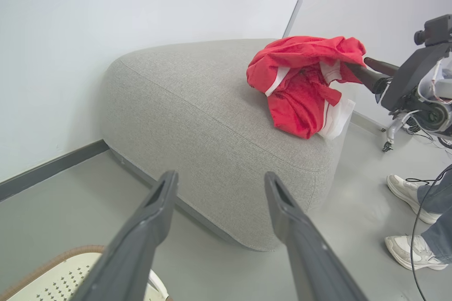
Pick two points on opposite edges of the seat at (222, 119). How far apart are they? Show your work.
Actual size ≈ 52.0 cm
Edge pixels: (131, 52), (326, 196)
Size in pixels = √((326 - 131)² + (196 - 52)²) = 242 px
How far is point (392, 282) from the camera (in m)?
0.643
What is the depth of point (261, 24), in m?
1.050
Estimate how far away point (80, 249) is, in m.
0.345
